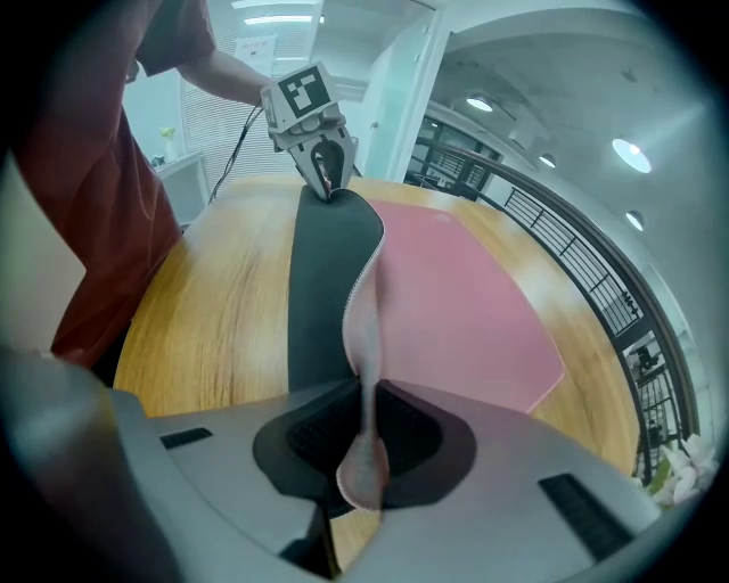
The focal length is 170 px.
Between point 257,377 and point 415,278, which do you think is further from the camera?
point 415,278

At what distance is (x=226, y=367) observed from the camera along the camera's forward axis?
101 mm

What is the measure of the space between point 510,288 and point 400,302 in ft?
0.710

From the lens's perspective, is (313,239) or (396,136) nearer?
(313,239)

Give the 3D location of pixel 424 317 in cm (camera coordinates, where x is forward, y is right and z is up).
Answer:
(16.7, 5.4, -2.2)

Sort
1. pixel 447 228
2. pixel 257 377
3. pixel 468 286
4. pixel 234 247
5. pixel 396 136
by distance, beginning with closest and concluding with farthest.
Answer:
pixel 257 377
pixel 234 247
pixel 468 286
pixel 447 228
pixel 396 136

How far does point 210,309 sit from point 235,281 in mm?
37

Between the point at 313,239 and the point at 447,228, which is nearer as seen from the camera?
the point at 313,239

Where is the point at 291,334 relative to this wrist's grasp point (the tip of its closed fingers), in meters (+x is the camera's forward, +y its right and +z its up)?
(0.028, -0.059, 0.020)

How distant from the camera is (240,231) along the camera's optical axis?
0.202 metres

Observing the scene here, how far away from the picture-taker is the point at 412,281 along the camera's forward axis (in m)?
0.197

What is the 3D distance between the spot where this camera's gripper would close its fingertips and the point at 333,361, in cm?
2.5

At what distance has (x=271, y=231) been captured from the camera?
0.210m

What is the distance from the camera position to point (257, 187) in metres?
0.315

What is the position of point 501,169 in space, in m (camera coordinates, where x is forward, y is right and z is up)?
(0.718, 0.766, 0.733)

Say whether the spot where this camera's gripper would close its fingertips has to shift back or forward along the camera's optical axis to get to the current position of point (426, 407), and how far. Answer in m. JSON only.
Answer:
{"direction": "back", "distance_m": 0.038}

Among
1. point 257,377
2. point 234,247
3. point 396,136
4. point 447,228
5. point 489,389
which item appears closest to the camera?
point 257,377

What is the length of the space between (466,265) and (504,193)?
22.552 feet

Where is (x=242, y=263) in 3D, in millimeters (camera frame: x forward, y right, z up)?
(164, -142, 35)

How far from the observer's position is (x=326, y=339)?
0.129 meters

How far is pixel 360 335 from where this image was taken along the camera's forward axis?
131 mm

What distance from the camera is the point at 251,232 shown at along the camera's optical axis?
7.96 inches

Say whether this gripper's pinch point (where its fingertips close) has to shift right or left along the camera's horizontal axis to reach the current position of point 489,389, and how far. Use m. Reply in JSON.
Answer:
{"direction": "right", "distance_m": 0.118}

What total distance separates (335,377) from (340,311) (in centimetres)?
5.2

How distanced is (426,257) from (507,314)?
13.8cm

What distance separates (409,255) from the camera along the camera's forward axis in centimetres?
22.9

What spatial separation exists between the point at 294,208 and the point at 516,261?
1.554 ft
